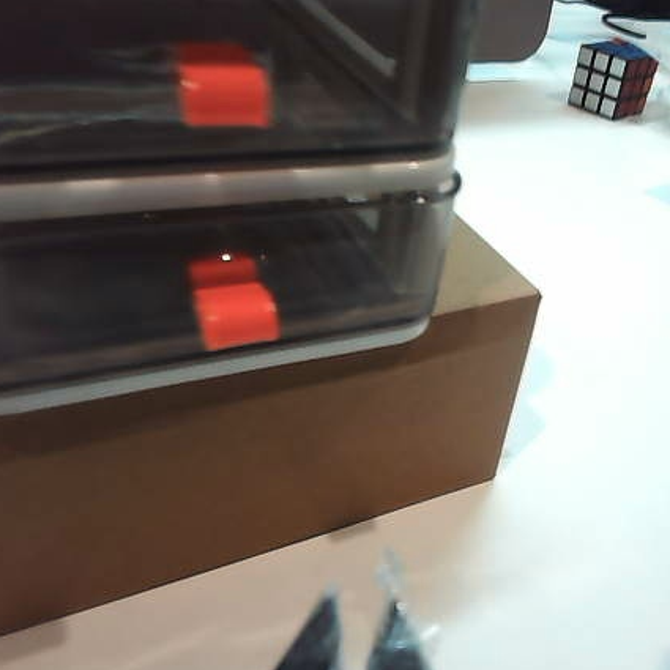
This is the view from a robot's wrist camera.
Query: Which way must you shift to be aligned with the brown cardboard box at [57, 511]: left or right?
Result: left
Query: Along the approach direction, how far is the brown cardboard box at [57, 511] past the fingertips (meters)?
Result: 0.095
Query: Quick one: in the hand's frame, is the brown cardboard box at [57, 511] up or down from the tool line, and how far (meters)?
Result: 0.068 down
